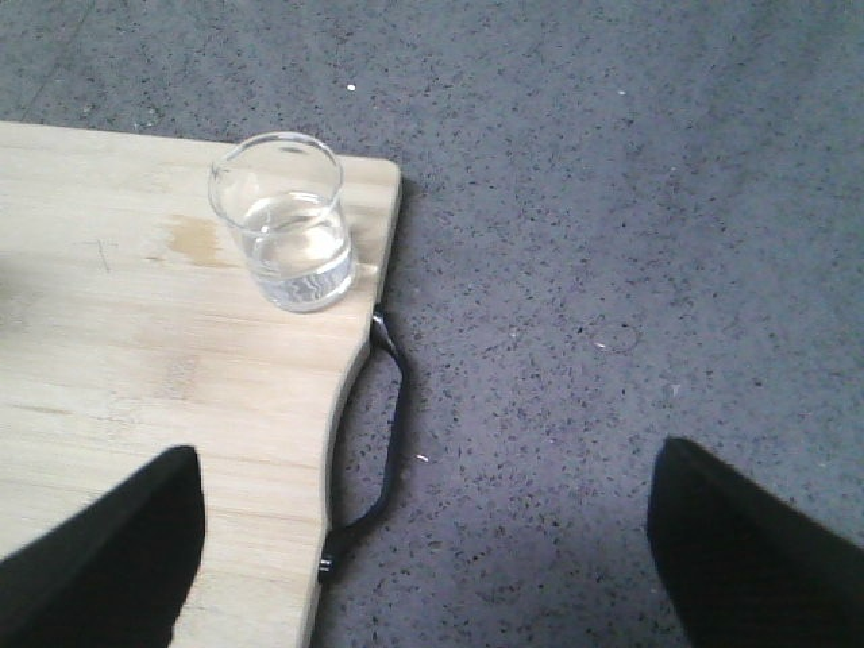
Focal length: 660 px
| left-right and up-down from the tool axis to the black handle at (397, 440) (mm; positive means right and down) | (-15, 70) |
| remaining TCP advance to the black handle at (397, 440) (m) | 0.13 |
